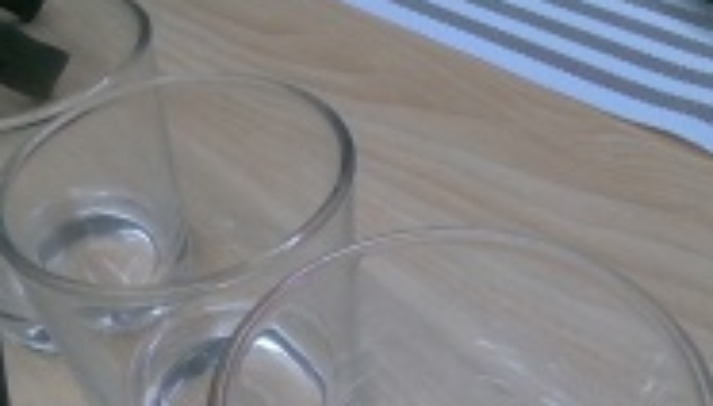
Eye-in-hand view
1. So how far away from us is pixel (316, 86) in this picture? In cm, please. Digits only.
35.1
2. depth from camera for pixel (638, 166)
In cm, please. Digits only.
29.6
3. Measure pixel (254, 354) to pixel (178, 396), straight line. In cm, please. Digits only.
3.1
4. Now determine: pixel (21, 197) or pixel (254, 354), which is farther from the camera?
pixel (21, 197)
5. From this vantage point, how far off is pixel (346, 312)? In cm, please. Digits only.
16.2
